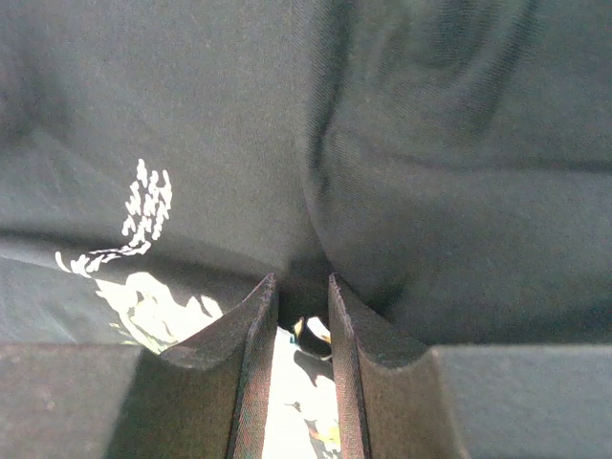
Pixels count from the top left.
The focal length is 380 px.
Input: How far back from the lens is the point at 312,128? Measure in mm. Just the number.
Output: 130
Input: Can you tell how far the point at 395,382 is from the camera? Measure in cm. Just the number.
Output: 4.5
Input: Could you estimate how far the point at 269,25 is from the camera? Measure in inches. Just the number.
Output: 5.1
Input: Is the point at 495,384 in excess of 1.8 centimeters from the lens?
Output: yep
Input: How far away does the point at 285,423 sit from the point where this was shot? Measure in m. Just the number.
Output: 0.193
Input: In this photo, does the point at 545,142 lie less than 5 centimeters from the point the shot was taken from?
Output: nope
